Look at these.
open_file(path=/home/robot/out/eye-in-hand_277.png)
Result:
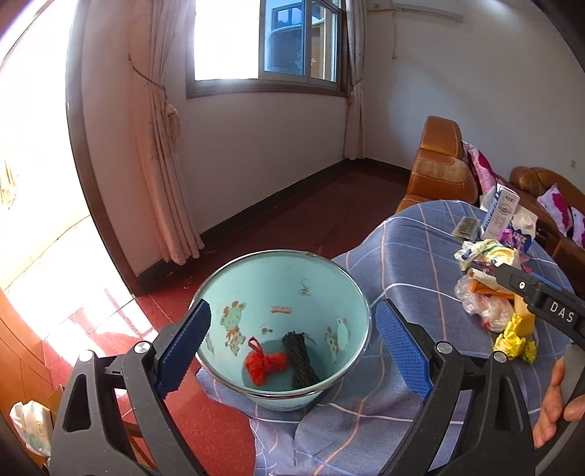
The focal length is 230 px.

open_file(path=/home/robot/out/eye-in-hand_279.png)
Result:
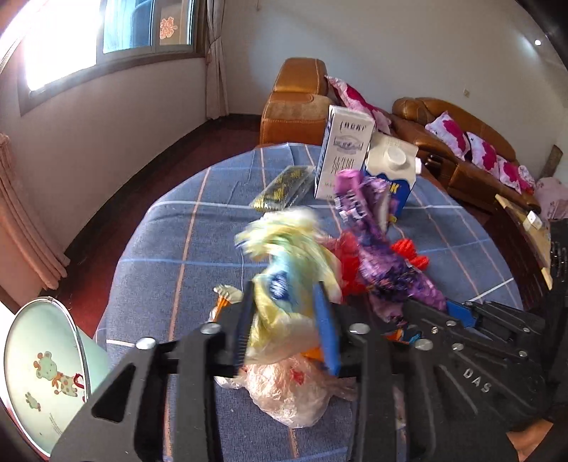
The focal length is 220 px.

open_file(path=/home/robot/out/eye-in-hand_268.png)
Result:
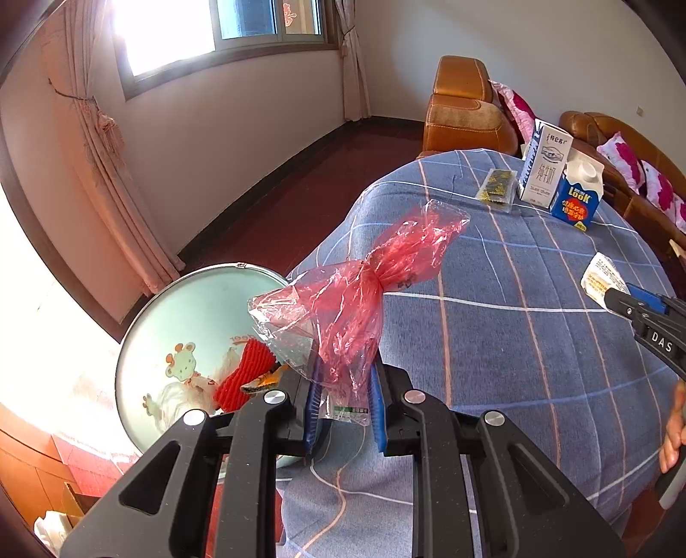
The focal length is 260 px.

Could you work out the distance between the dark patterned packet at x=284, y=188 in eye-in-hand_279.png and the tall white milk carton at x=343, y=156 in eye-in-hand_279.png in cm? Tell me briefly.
approx 9.0 centimeters
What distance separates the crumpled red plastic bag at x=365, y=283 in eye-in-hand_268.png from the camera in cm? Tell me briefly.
11.3 centimeters.
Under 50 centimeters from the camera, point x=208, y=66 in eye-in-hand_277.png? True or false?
false
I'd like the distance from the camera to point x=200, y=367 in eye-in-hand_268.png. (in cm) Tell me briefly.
32.3 centimeters from the camera.
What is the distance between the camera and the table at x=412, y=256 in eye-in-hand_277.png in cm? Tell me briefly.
It's 32.1 centimeters away.
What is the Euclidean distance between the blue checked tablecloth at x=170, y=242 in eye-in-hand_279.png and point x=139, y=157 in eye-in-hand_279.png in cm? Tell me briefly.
My estimate is 150.0 centimeters.
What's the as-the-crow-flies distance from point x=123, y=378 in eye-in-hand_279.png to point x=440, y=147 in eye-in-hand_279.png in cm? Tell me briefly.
Estimated: 198.4 centimeters.
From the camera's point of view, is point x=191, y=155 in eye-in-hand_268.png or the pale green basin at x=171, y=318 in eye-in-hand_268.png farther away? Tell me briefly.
That would be point x=191, y=155 in eye-in-hand_268.png.
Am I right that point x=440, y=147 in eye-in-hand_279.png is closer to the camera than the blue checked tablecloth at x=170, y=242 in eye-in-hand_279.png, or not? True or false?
false
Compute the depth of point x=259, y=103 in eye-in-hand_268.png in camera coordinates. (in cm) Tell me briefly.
About 120.6 centimeters.
